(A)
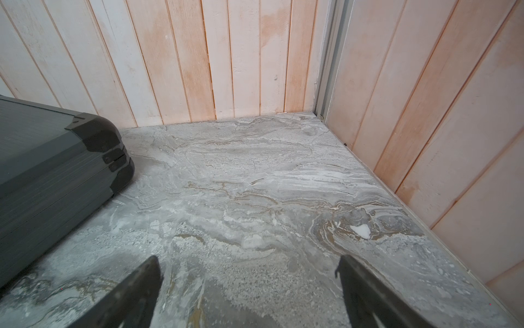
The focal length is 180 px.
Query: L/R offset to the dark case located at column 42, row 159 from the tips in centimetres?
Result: left by 21.3 cm
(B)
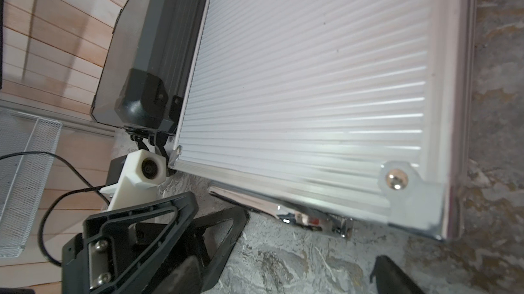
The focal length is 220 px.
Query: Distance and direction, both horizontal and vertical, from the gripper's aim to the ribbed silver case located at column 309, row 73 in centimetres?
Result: right by 0.9 cm and up by 7.0 cm
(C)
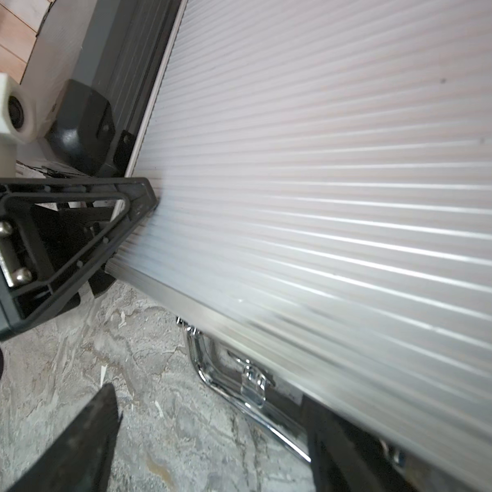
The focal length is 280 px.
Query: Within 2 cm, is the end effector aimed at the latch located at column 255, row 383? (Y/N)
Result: N
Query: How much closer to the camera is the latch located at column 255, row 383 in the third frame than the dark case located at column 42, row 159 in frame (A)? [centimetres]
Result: 3.4 cm
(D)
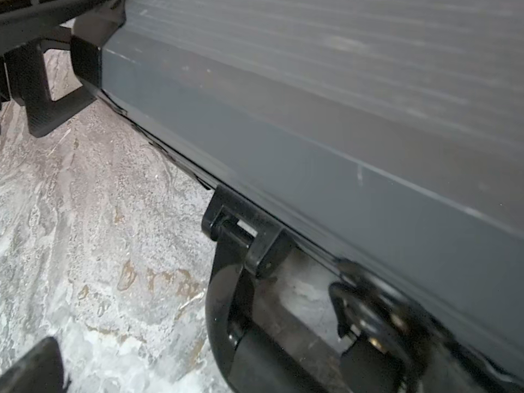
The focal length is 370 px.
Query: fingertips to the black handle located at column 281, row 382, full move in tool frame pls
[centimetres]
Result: right by 1.2 cm, down by 3.9 cm and forward by 2.0 cm
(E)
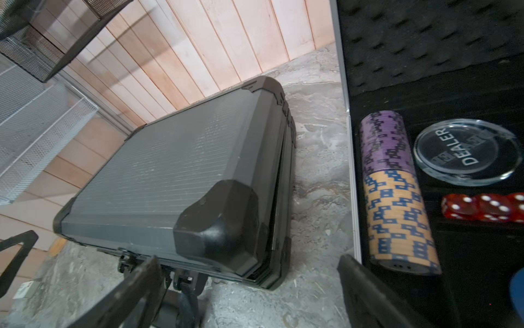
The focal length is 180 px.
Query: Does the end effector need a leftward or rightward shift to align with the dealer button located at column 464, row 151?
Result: right
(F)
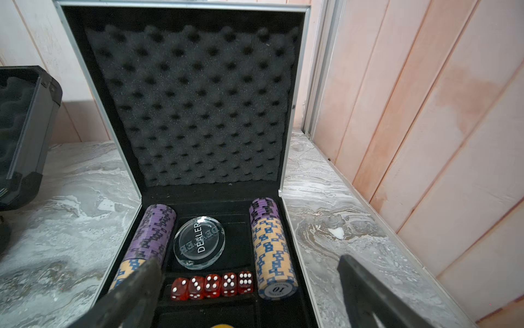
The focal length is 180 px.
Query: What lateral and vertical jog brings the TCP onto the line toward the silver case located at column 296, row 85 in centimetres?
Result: right by 4.7 cm and up by 6.9 cm
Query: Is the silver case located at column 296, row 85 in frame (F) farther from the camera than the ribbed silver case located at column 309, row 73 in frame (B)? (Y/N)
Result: Y
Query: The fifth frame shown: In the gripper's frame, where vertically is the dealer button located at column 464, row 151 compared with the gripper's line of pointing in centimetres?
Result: up by 2.5 cm
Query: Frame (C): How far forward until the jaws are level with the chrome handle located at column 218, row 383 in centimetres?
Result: 5.2 cm
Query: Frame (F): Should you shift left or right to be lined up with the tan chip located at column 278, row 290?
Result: right
